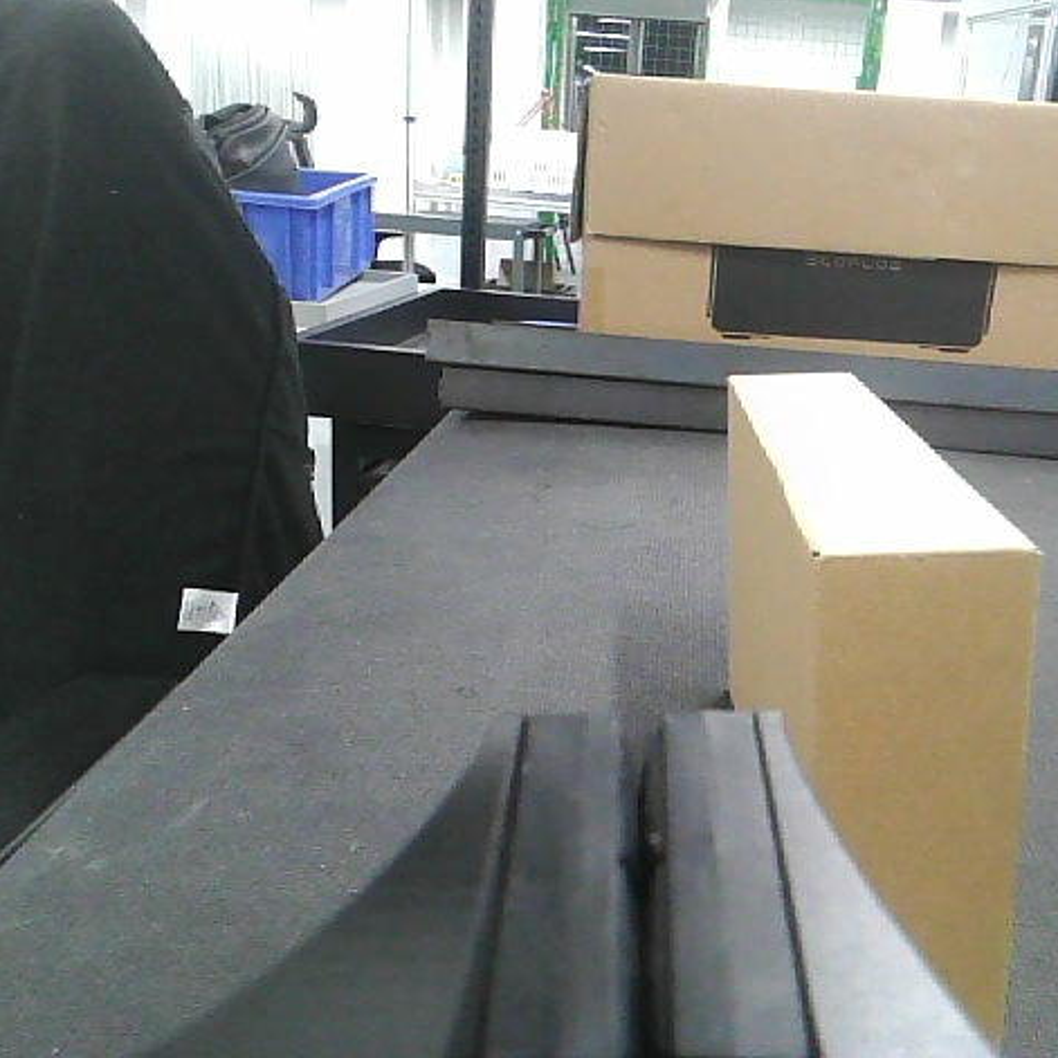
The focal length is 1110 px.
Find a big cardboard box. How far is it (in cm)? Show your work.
Pixel: (771, 216)
Opposite edges: (852, 351), (869, 95)
Size in pixels = sqrt((869 - 852)^2 + (351 - 95)^2) = 257 px
Real size: about 21.5 cm
Distance from the camera = focal length * real size / size in pixels = 1110 * 21.5 / 257 = 92.9 cm
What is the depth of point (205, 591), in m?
0.861
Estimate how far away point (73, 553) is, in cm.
83.2
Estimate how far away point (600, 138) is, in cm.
94.3
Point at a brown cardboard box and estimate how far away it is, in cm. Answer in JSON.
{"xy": [881, 585], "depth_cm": 24.8}
